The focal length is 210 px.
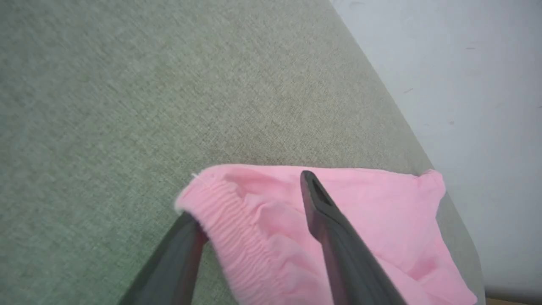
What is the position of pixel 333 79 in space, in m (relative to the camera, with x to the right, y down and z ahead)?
(0.067, -0.072, 0.220)

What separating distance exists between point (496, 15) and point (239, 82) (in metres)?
0.486

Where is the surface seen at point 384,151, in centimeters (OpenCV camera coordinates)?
(13.4, 0.5, 24.5)

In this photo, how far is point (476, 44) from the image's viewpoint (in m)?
0.370

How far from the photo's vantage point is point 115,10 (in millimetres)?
114

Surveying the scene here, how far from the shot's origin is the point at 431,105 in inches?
19.01

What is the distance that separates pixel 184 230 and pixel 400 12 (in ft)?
1.719

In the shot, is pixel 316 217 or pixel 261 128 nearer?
pixel 316 217

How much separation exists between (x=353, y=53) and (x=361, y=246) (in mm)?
292

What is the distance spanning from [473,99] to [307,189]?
1.822 ft

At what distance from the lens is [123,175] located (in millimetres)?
102

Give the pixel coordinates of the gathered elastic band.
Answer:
(228, 237)

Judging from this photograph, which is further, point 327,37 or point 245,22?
point 327,37

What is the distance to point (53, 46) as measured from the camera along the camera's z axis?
9.6 centimetres

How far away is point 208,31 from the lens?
14.4 cm

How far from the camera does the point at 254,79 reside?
155 millimetres

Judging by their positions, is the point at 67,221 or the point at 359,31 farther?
the point at 359,31

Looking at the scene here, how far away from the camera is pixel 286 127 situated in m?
0.160
